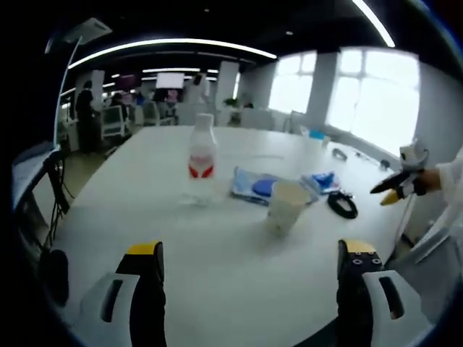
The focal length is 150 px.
If the camera were pointing due north, would the cup be west or east of the bottle @ (203, 144)? Answer: east
Listing them right to left as the camera sees them, which should I name first, the cup or the bottle @ (203, 144)? Answer: the cup
If a banner gradually covered the image from the bottom up, which of the cup or the bottle @ (203, 144) would be hidden first? Answer: the cup
